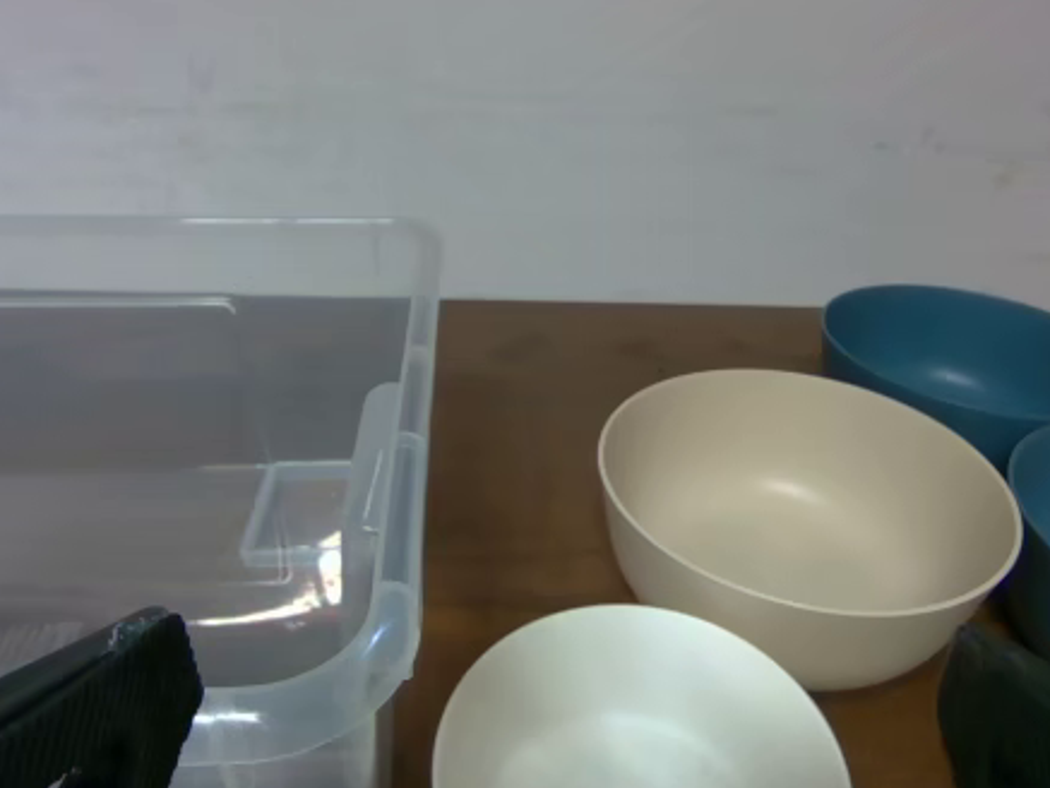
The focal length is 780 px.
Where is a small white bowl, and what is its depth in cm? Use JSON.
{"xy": [635, 726], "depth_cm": 27.2}
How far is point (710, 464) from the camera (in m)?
0.398
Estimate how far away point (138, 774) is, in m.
0.087
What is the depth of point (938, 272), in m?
0.618
